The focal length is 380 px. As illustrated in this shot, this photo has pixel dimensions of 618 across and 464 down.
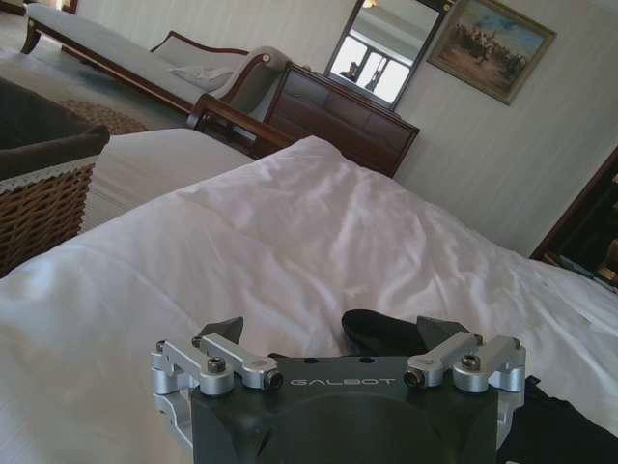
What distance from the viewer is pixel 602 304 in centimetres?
117.3

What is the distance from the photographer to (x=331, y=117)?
2933 mm

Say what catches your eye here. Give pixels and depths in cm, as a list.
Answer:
- black sleeve (379, 332): 45.1 cm

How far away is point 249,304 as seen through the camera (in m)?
0.396

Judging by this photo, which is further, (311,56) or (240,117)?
(311,56)

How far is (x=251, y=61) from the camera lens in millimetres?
2636

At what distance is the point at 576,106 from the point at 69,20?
3.987 metres

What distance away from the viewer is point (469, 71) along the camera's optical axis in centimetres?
309.3

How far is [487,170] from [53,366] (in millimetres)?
3585

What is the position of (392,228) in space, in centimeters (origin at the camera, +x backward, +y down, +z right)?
(-90.6, -1.9, 19.5)

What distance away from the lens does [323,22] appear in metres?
3.132

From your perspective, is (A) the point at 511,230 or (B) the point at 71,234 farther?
(A) the point at 511,230

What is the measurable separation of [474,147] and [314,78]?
1505 mm

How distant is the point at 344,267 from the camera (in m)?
0.615

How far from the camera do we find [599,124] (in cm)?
307.7

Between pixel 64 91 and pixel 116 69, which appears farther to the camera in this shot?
pixel 116 69

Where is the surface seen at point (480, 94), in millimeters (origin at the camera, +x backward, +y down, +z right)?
(-3138, -1180, 1408)

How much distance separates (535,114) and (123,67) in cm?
326.8
